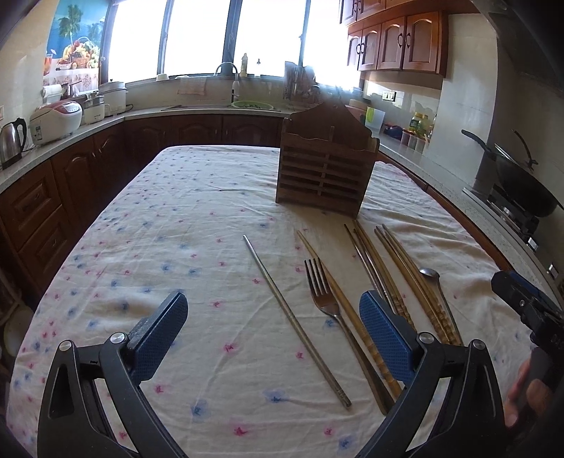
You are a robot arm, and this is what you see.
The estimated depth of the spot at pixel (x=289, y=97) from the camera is 145.7 cm.
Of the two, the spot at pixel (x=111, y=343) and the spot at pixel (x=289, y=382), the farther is the spot at pixel (x=289, y=382).
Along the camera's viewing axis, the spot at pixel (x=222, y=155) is 53.3 cm out.
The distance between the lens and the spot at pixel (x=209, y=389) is 12.3 cm.
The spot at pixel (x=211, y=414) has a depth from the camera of 10.7 cm.
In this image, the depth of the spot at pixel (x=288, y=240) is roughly 27.8 cm.
